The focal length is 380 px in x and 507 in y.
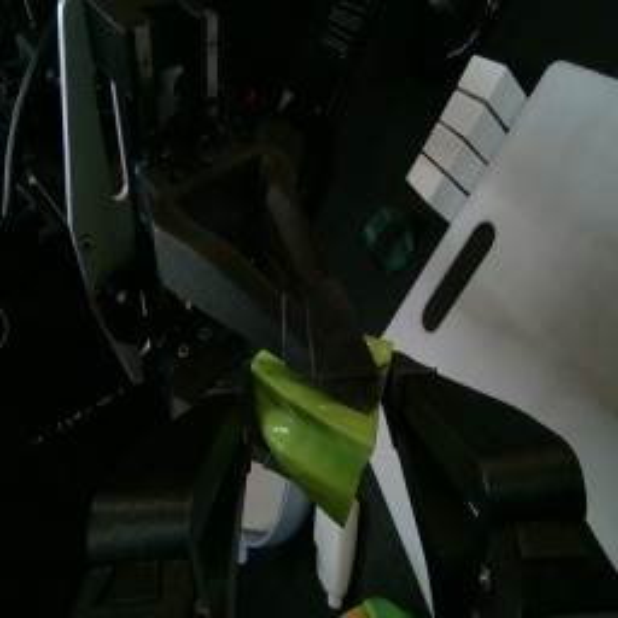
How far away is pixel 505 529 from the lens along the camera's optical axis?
71mm

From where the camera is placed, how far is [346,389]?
11.0 centimetres

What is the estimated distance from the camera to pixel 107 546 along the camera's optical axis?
0.07 m

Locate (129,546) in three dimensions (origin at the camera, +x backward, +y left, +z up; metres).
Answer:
(-0.069, 0.033, -0.032)

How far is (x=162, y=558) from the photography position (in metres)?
0.07

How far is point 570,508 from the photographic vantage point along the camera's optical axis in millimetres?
72

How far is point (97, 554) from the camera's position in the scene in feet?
0.22

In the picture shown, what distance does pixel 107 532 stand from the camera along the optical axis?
0.225ft

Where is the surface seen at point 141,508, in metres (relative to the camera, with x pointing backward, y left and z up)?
(-0.070, 0.031, -0.027)

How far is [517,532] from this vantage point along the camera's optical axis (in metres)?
0.07

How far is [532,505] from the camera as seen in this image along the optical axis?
72 millimetres
